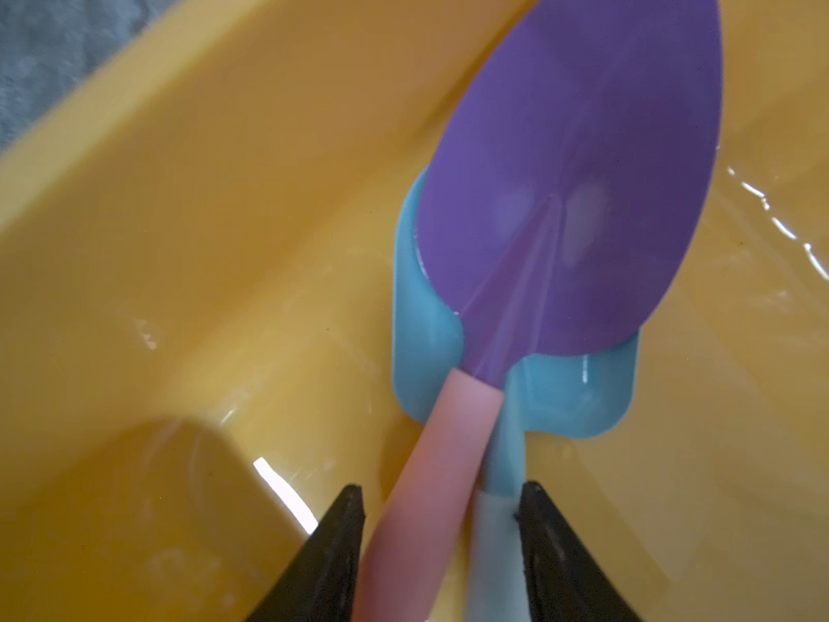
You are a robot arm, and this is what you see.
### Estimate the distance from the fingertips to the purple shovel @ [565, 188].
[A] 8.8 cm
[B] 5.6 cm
A

